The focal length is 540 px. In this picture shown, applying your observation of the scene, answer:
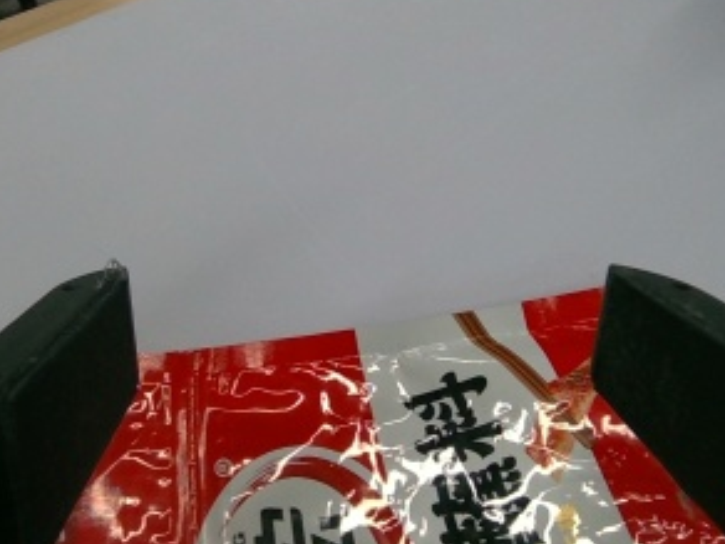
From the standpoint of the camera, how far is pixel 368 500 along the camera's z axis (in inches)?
6.21

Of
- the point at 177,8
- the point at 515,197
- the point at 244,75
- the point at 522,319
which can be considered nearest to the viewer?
the point at 522,319

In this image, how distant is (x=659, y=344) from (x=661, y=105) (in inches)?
9.61

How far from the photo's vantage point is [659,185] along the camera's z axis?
250mm

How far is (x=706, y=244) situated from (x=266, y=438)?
0.620ft

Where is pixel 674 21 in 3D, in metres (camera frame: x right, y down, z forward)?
(0.183, -0.149, 0.335)

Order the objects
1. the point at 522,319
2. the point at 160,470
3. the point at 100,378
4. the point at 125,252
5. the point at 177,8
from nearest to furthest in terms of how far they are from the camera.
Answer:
the point at 100,378 → the point at 160,470 → the point at 522,319 → the point at 125,252 → the point at 177,8

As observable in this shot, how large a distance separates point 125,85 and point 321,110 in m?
0.115

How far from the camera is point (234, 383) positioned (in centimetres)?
17.6

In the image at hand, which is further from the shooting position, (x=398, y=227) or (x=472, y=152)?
(x=472, y=152)

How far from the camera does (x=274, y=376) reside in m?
0.178

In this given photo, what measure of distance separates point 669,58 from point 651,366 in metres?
0.287

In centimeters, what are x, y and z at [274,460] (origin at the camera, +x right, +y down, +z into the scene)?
(-2.7, 5.7, 16.3)

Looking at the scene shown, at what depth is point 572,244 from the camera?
0.747ft

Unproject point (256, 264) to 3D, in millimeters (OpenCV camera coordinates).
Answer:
(-43, -3, 217)

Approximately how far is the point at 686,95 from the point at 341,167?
0.602ft

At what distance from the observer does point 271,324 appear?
20.0 centimetres

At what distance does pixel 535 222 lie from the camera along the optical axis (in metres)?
0.235

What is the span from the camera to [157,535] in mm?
147

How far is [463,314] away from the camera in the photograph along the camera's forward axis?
193 mm

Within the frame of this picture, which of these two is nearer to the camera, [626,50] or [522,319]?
[522,319]

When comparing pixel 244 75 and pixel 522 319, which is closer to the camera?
pixel 522 319

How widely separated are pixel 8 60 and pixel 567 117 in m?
0.322
